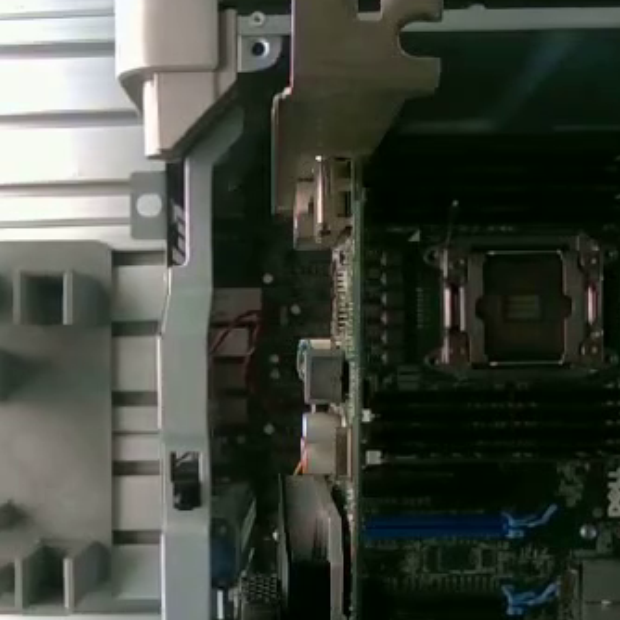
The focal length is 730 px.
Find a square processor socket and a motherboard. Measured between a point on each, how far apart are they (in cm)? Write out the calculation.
Square processor socket: pixel (522, 296), depth ~ 38.6 cm
Motherboard: pixel (572, 364), depth ~ 38.5 cm
Difference in the image plane ~ 4.5 cm
Depth difference = 38.6 - 38.5 = 0.1 cm
Distance = sqrt(difference in the image plane**2 + depth difference**2) = sqrt(4.5**2 + 0.1**2) = 4.5 cm
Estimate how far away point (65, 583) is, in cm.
37.5
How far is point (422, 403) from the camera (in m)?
0.389
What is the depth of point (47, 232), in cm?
41.6
